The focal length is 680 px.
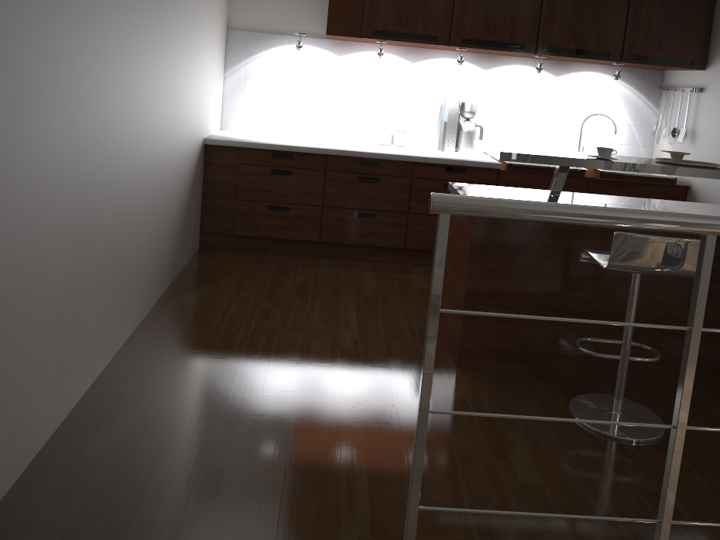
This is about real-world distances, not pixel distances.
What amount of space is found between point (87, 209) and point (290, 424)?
1.12 meters

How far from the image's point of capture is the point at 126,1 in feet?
8.75

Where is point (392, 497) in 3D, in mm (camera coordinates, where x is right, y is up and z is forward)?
(108, -728, 2357)

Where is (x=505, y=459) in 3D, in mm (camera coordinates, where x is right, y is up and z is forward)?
(538, -683, 2635)

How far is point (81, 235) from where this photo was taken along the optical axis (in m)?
2.54

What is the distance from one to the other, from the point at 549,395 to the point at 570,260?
2.03ft

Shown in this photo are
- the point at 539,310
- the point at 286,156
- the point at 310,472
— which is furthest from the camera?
the point at 286,156

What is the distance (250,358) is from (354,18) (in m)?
2.49

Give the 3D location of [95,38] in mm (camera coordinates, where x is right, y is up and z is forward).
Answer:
(-969, 840, 2391)

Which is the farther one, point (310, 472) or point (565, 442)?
point (565, 442)

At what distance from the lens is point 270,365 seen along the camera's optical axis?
3209 mm

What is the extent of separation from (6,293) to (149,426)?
2.77ft

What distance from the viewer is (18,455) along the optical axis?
2259mm

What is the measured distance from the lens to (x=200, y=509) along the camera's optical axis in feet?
7.28

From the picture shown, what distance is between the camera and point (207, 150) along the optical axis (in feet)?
15.5

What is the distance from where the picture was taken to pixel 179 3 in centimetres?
351

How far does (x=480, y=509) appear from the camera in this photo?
2.34 m

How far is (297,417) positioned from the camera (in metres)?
2.78

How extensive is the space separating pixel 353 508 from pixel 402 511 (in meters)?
0.15

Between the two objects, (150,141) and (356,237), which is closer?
(150,141)

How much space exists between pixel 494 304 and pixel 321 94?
2636mm

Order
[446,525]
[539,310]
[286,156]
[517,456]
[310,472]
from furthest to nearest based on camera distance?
[286,156], [539,310], [517,456], [310,472], [446,525]

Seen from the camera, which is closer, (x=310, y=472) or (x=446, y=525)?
(x=446, y=525)
